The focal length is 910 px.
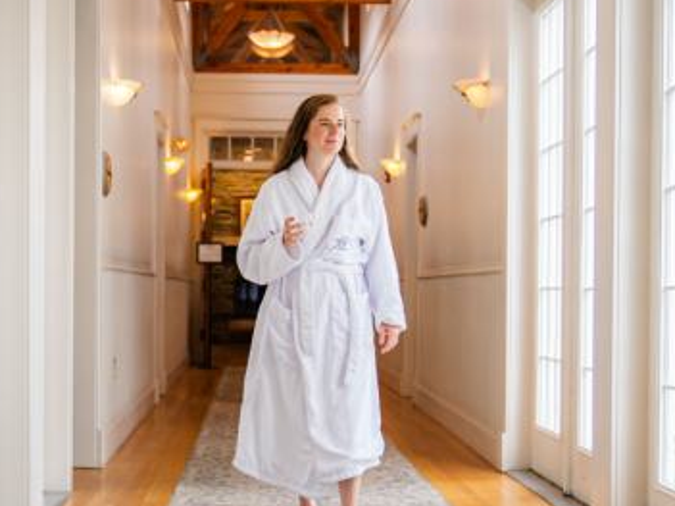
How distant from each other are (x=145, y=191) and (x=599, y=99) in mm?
3683

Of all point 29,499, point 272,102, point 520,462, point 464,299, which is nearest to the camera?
point 29,499

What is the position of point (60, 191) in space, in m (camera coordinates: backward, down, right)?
(-3.43, -0.23, -1.06)

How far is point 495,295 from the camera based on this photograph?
4.42 m

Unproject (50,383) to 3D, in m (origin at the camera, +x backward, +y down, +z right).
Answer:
(-3.53, 0.51, -1.12)

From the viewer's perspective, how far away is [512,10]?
167 inches

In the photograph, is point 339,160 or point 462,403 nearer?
point 339,160

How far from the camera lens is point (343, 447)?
2845mm

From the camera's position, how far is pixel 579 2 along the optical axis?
3.62 meters

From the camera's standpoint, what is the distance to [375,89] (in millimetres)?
9470

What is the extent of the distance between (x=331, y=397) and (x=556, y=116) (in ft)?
5.85

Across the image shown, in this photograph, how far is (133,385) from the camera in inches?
212

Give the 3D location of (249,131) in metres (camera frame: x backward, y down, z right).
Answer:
(-10.92, -1.46, -1.07)

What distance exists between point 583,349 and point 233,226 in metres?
10.4

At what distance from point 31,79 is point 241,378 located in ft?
19.3

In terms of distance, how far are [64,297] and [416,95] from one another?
392 centimetres

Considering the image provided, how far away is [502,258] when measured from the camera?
426cm

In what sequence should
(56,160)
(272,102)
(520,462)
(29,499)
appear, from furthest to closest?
(272,102) > (520,462) > (56,160) > (29,499)

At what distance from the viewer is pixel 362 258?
3001 mm

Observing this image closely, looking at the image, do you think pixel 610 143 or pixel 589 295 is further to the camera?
pixel 589 295

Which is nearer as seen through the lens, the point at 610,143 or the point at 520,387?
the point at 610,143

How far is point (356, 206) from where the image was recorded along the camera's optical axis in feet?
9.76

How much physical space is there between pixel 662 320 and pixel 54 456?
2.29m
